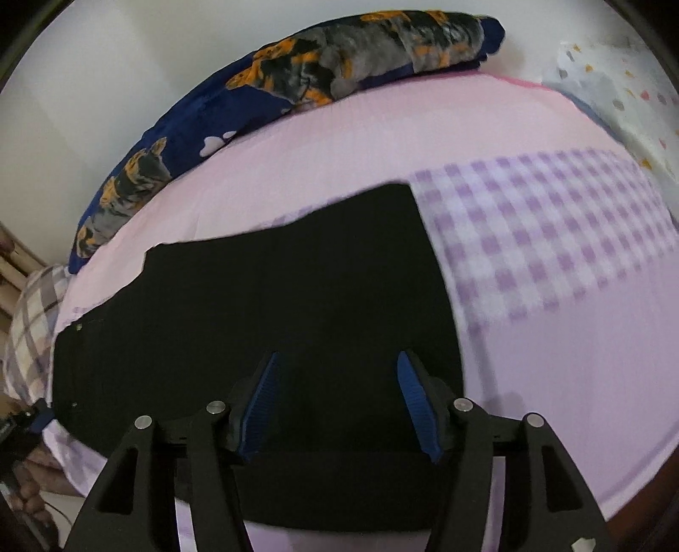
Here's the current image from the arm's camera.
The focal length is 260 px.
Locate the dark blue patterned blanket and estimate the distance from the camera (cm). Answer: (297, 76), 28 cm
